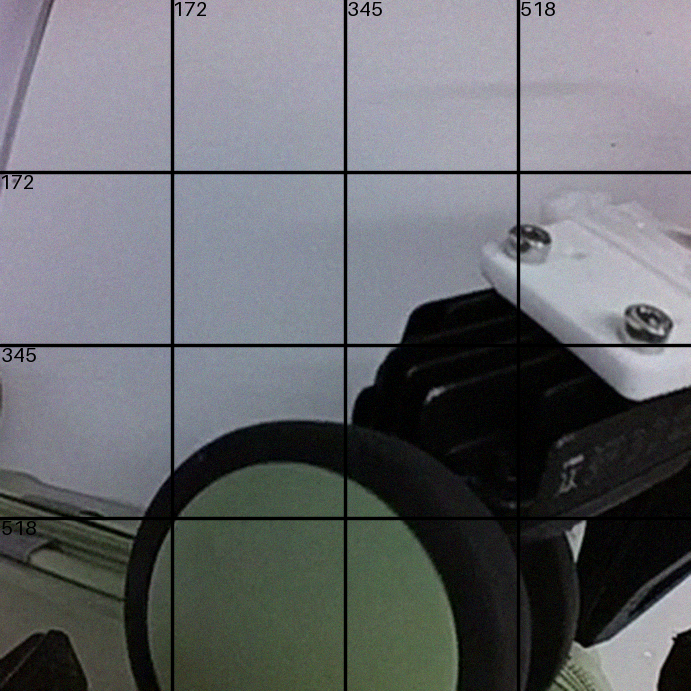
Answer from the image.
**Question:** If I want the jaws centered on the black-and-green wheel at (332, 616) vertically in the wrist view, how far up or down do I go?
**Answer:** up: 2 centimetres

